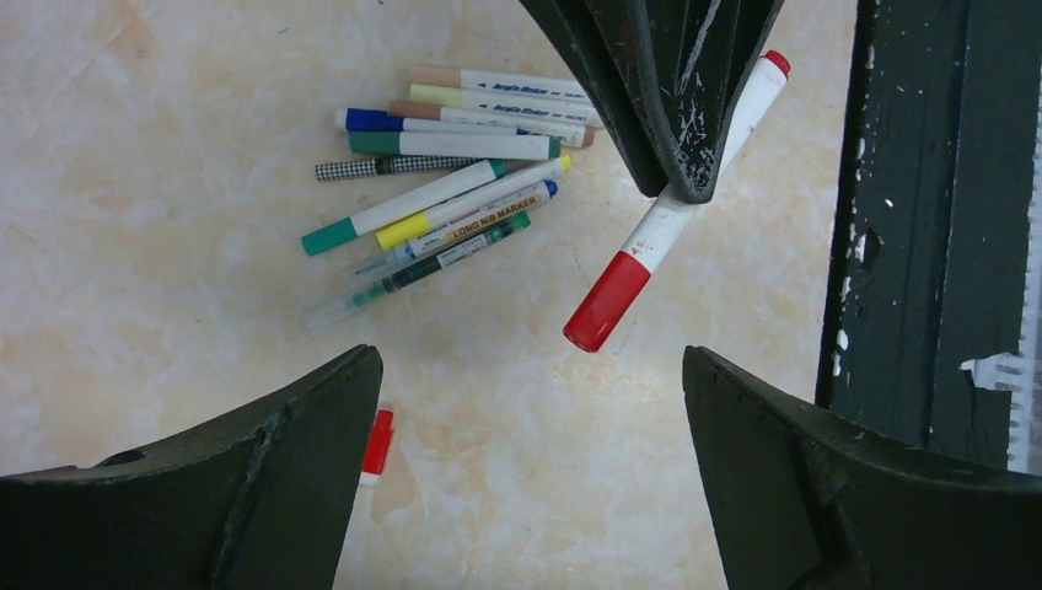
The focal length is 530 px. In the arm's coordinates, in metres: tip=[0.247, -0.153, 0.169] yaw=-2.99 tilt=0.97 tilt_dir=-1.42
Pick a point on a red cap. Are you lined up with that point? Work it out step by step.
Red cap: at (613, 294)
Going straight down, the gripper lands at: (526, 355)
Offset right in the picture ≈ 0.024 m
Offset up in the picture ≈ 0.020 m
Picture right, in the arm's axes = (cos(yaw), sin(yaw)) = (cos(-2.99), sin(-2.99)) = (-0.989, -0.151)
Picture up, in the arm's axes = (-sin(yaw), cos(yaw)) = (0.151, -0.989)
Move = offset right × picture right + offset up × picture up = 0.024 × (-0.989, -0.151) + 0.020 × (0.151, -0.989) = (-0.021, -0.023) m
New position = tip + move = (0.247, -0.153) + (-0.021, -0.023) = (0.226, -0.176) m
Length of the move = √((-0.021)² + (-0.023)²) = 0.031 m
Lined up (within 0.02 m)? 0.031 ≥ 0.02, so no
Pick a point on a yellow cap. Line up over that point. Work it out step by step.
Yellow cap: at (403, 230)
Going straight down, the gripper lands at: (526, 355)
Offset right in the picture ≈ -0.071 m
Offset up in the picture ≈ 0.071 m
Picture right, in the arm's axes = (cos(yaw), sin(yaw)) = (cos(-2.99), sin(-2.99)) = (-0.989, -0.151)
Picture up, in the arm's axes = (-sin(yaw), cos(yaw)) = (0.151, -0.989)
Move = offset right × picture right + offset up × picture up = -0.071 × (-0.989, -0.151) + 0.071 × (0.151, -0.989) = (0.081, -0.059) m
New position = tip + move = (0.247, -0.153) + (0.081, -0.059) = (0.328, -0.212) m
Length of the move = √(0.081² + (-0.059)²) = 0.100 m
Already lined up (within 0.02 m)? 0.100 ≥ 0.02, so no
